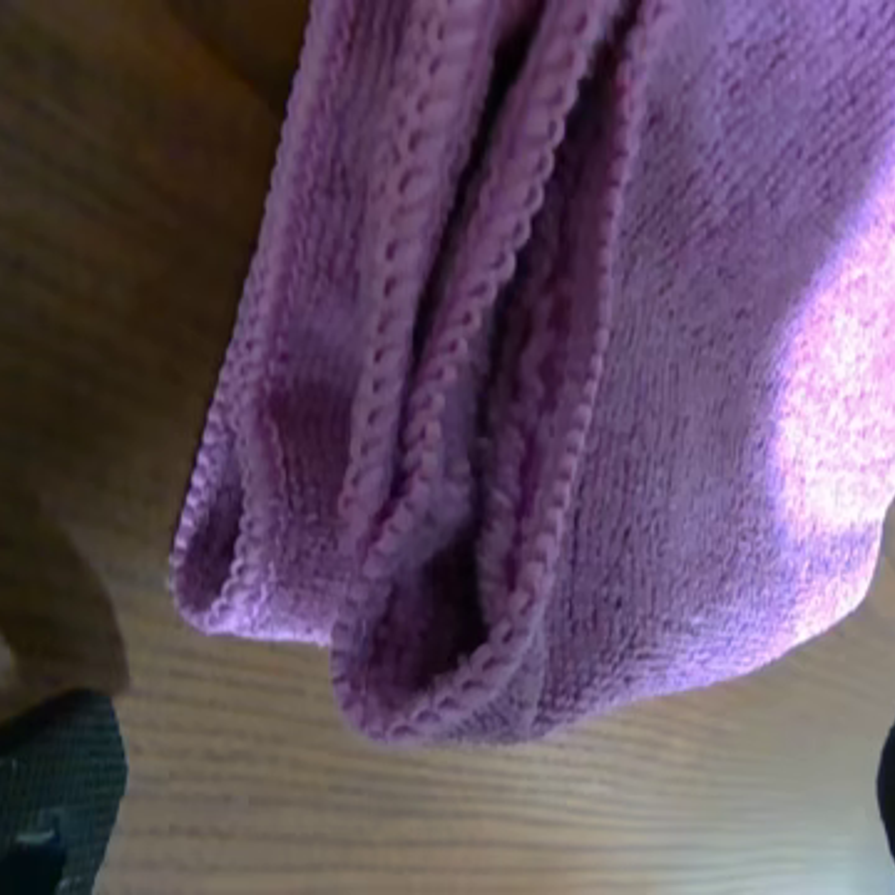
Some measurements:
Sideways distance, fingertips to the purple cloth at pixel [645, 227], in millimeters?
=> 18 millimeters right
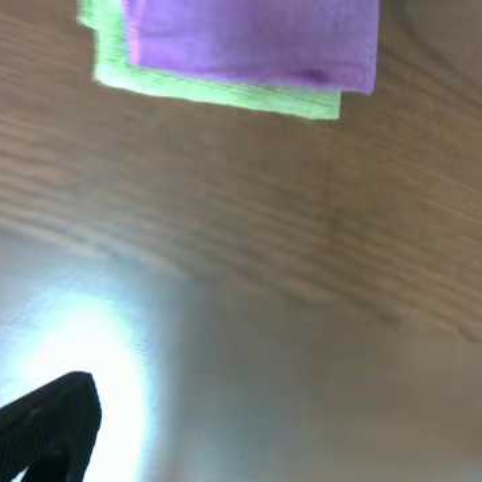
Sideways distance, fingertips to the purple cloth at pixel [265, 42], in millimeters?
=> 16 millimeters left
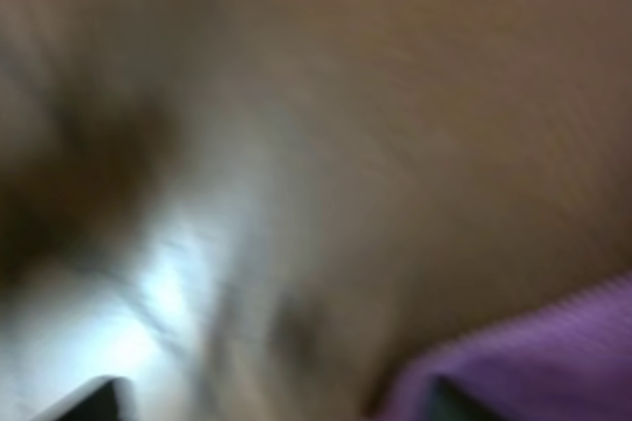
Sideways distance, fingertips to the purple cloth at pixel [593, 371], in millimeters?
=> 83 millimeters right
